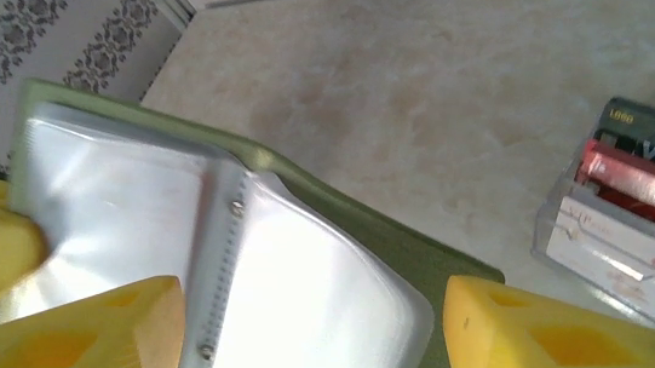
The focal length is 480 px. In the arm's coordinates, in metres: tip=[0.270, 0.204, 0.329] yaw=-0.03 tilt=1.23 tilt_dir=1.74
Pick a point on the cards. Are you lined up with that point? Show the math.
Cards: pixel (638, 200)
Going straight down, the gripper lands at: (386, 349)
Gap right in the picture ≈ 0.109 m
Gap up in the picture ≈ 0.136 m
Picture right, in the arm's axes = (cos(yaw), sin(yaw)) = (cos(-0.03), sin(-0.03)) = (1.000, -0.030)
Picture up, in the arm's axes = (-sin(yaw), cos(yaw)) = (0.030, 1.000)
Move = gap right * picture right + gap up * picture up = 0.109 * (1.000, -0.030) + 0.136 * (0.030, 1.000) = (0.113, 0.133) m
New position = tip + move = (0.270, 0.204) + (0.113, 0.133) = (0.383, 0.337) m
Length of the move = sqrt(0.113^2 + 0.133^2) = 0.175 m
Lined up (within 0.02 m)? 0.175 >= 0.02, so no
